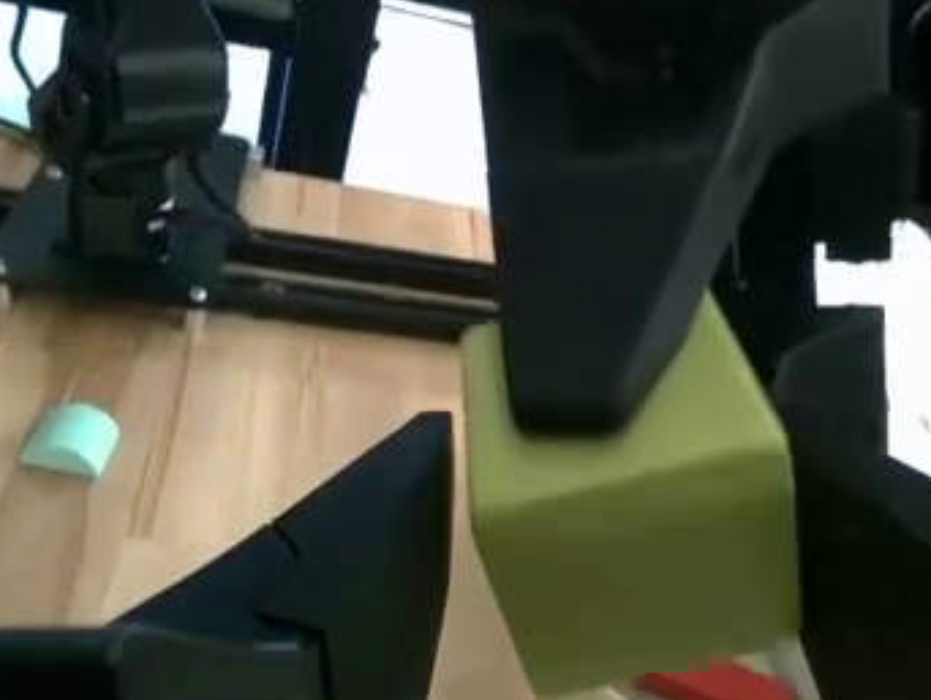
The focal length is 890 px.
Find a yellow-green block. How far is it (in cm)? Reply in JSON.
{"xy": [632, 524], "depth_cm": 8.7}
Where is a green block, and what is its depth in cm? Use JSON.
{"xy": [69, 445], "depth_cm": 43.0}
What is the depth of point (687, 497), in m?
0.086
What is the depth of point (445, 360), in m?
0.581
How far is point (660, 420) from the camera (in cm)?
9.0
